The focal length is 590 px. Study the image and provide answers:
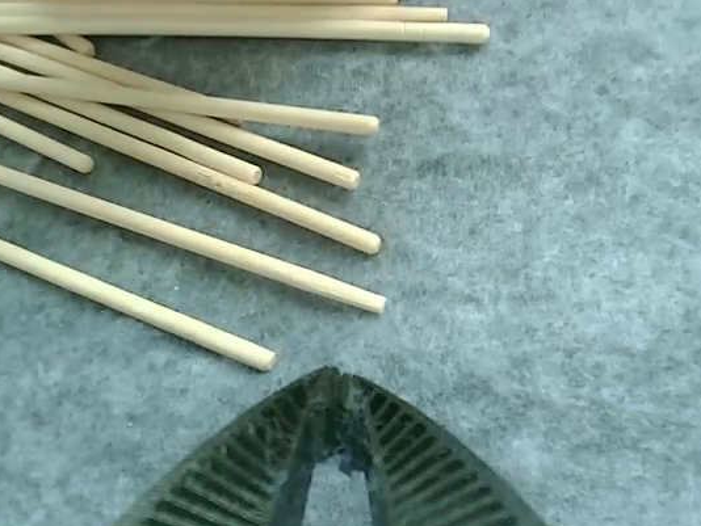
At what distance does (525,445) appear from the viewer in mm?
139

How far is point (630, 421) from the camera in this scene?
0.137m

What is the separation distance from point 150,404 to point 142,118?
0.292ft

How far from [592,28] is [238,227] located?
120mm

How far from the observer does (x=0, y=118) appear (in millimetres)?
194

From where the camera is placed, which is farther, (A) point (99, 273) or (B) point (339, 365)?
(A) point (99, 273)

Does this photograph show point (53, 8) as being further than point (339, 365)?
Yes

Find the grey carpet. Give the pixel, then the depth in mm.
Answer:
[574,218], 156 mm

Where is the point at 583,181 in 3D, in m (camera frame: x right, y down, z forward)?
(0.063, -0.022, 0.159)

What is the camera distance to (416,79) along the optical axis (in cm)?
17.9

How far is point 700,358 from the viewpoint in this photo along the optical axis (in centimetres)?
13.9

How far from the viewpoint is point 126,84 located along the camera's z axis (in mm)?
191

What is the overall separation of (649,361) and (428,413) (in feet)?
0.180

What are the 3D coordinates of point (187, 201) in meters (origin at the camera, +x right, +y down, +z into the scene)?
(-0.048, -0.018, 0.178)

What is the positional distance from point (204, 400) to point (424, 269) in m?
0.067

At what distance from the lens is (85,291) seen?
0.560 feet

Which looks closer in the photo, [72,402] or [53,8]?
[72,402]

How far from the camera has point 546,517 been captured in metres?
0.134
